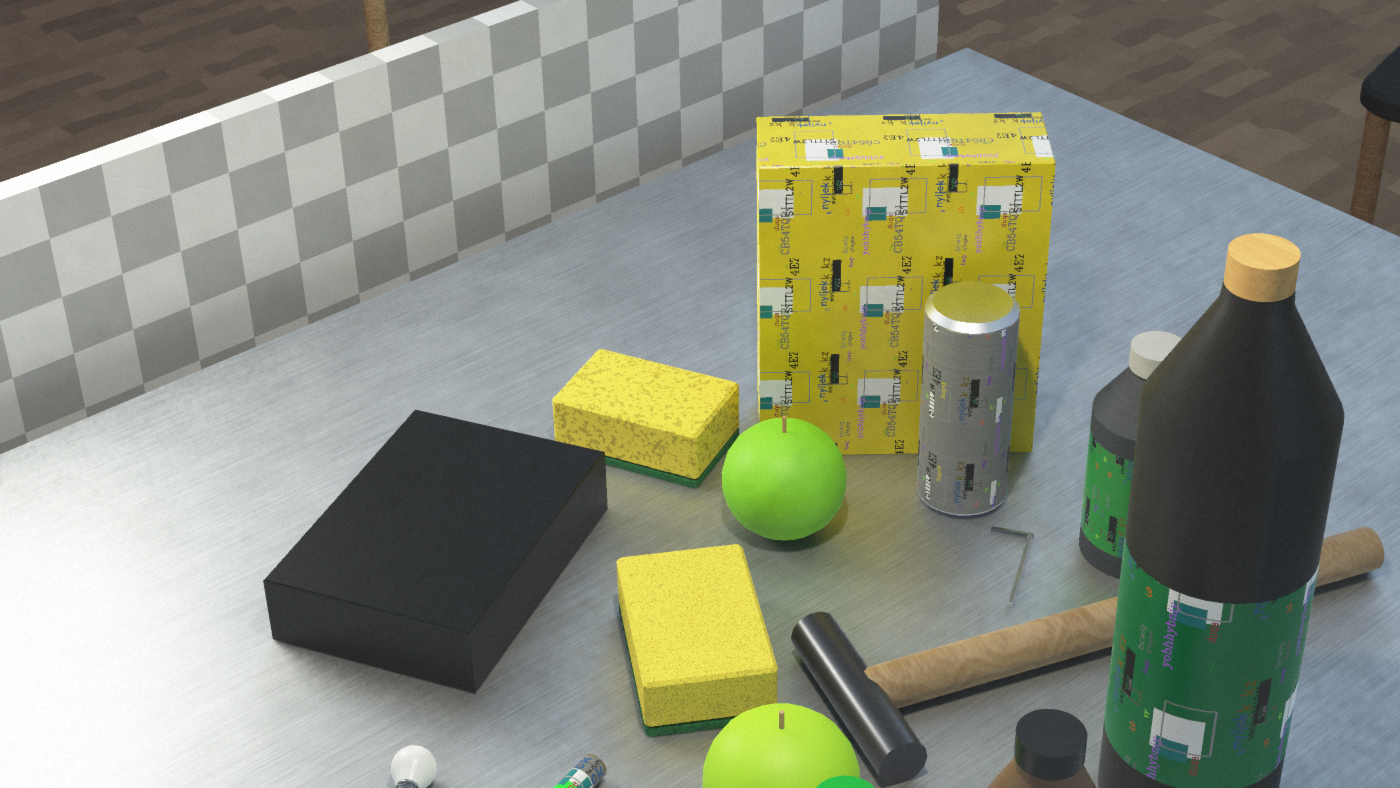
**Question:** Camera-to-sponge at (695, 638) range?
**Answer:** ~1.15 metres

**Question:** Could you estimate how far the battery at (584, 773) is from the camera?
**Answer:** ~1.10 metres

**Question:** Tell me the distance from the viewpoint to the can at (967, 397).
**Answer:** ~1.24 metres

